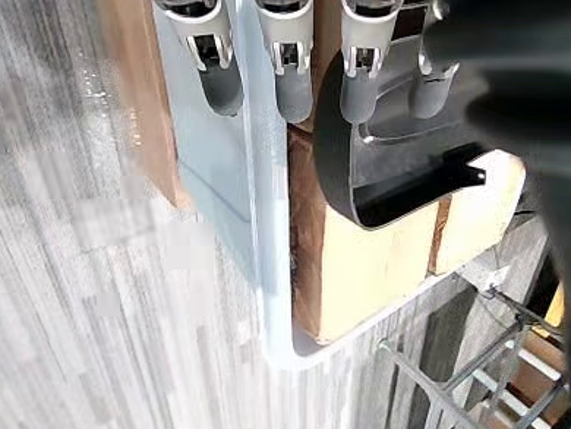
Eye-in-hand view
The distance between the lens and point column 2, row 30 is 58.9 centimeters.
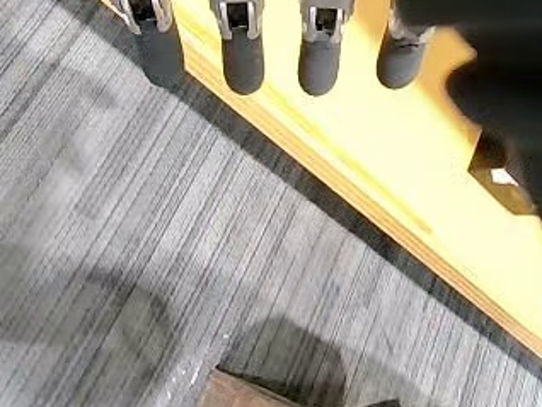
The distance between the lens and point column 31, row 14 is 52.8 centimeters.
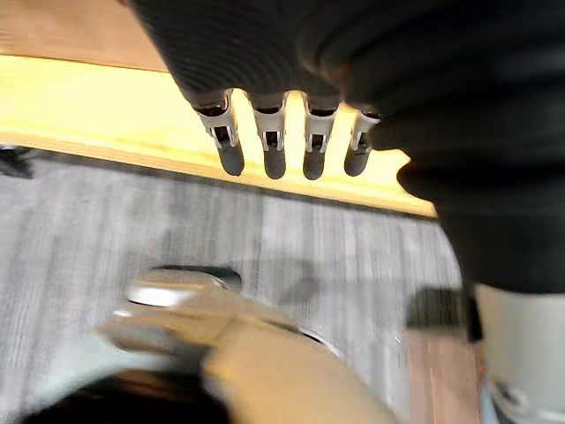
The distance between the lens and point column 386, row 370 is 57.8 centimeters.
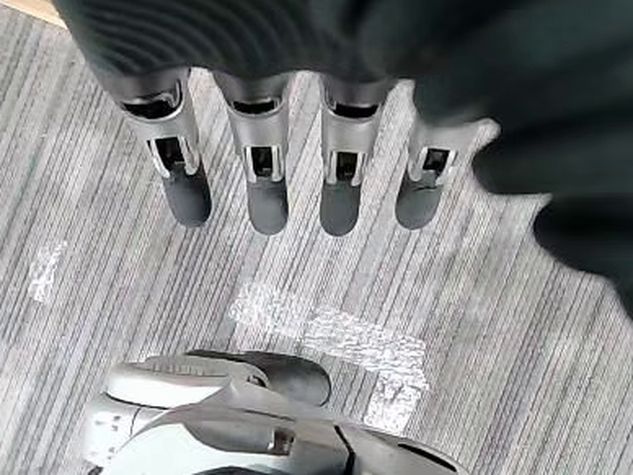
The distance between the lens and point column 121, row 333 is 56.6 centimeters.
